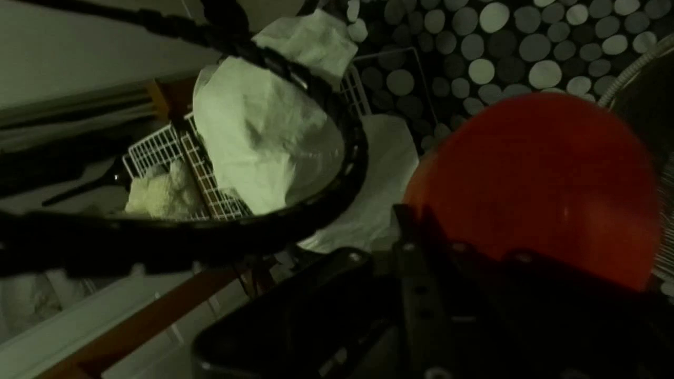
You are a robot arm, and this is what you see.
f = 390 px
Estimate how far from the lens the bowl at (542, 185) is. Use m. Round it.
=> Its depth is about 0.20 m.
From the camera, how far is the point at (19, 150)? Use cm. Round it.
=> The point at (19, 150) sits about 179 cm away.
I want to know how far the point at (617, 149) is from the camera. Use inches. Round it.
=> It's 7 in away.
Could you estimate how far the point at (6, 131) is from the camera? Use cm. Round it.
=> Maybe 174 cm.
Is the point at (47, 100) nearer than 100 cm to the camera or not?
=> No.
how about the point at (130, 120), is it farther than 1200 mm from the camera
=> Yes.
